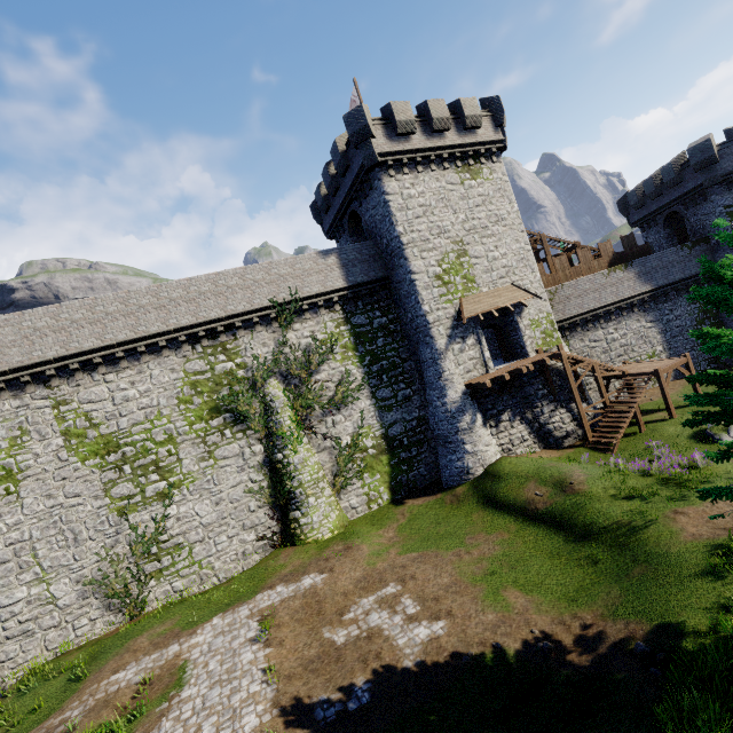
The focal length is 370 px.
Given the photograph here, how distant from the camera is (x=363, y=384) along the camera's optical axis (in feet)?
75.6

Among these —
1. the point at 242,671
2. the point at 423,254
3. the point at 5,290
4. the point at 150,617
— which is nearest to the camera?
the point at 242,671

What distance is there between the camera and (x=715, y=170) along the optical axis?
26578 millimetres

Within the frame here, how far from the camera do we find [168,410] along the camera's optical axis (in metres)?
19.5

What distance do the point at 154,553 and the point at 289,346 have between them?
12807 mm

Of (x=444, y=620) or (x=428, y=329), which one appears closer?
(x=444, y=620)

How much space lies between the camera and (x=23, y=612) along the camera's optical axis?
1672cm

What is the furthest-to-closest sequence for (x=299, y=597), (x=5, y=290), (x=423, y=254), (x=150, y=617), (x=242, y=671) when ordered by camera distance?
(x=5, y=290) → (x=423, y=254) → (x=150, y=617) → (x=299, y=597) → (x=242, y=671)

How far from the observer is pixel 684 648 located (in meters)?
8.46

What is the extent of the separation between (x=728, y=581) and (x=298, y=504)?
1716 centimetres

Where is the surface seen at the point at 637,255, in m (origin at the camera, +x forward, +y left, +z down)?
(29.14, -21.54, -8.79)

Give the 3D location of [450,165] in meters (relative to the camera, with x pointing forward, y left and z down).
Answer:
(23.61, -5.42, -12.95)

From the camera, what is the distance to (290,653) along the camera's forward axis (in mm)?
12820

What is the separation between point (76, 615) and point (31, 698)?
3.65m

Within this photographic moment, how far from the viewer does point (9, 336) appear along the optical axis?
56.3ft

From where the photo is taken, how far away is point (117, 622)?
17844mm

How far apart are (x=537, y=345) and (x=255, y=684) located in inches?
899

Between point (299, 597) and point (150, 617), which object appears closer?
point (299, 597)

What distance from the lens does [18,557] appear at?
55.3ft

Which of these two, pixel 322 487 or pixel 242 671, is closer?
pixel 242 671

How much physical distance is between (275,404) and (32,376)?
11526 mm

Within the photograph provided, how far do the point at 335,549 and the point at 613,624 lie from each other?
40.3 feet

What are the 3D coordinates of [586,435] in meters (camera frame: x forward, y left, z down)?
(22.66, -13.63, 4.28)
